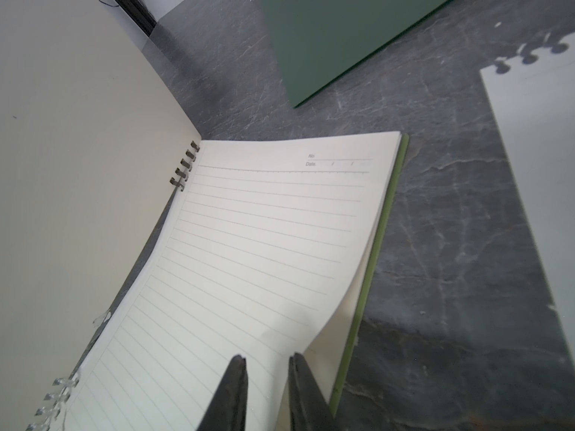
Operator check: the top lined page at [243, 283] left or right of TCP? Use a full sentence.
The lateral correction needed for the top lined page at [243, 283] is to the left.
Operator check: the dark green notebook at [323, 34] left or right of TCP? Use a full sentence.
The lateral correction needed for the dark green notebook at [323, 34] is to the right.
How should the TCP move vertically in its camera image, up or down, to point straight at the dark green notebook at [323, 34]? Use a full sentence.
To face the dark green notebook at [323, 34] head-on, the arm should shift in its camera frame up.
Is the gripper going to be short of the top lined page at [243, 283] even after moving 3 cm in the direction it points?
Yep
Compute the distance along the gripper's forward axis from the finger tips to the dark green notebook at [323, 34]. (in cm) A rough figure will do. Use a full sentence.
Along where the gripper points, the separation between its tips and the dark green notebook at [323, 34] is 20 cm.
